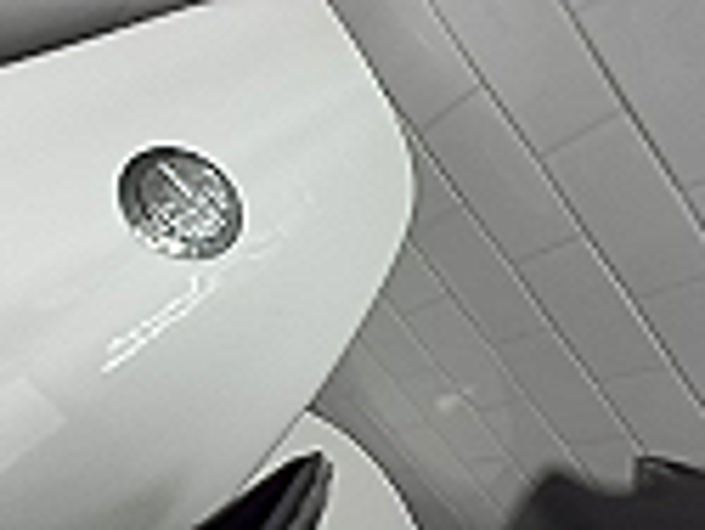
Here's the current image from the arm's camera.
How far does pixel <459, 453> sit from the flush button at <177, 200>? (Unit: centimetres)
53.0 centimetres

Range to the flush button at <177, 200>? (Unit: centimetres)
24.1 centimetres

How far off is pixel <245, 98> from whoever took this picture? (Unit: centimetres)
29.2 centimetres

